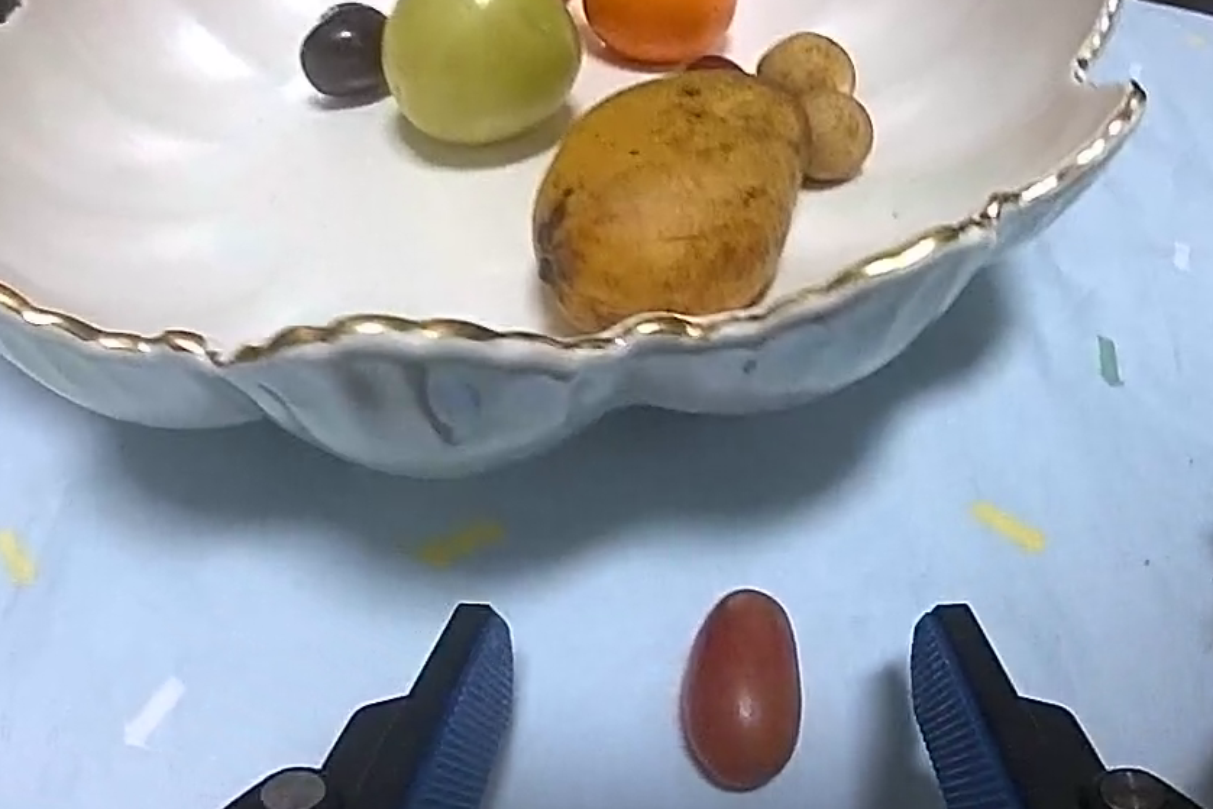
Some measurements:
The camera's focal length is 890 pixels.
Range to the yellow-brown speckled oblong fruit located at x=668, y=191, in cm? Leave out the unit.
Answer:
14.7
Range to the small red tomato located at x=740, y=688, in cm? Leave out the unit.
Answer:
12.2
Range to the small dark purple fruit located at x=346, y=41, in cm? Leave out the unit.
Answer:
21.0
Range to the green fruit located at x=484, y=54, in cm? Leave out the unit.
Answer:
18.4
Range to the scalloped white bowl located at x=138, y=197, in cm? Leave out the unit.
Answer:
18.2
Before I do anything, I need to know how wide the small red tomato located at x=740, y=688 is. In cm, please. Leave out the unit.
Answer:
1.7
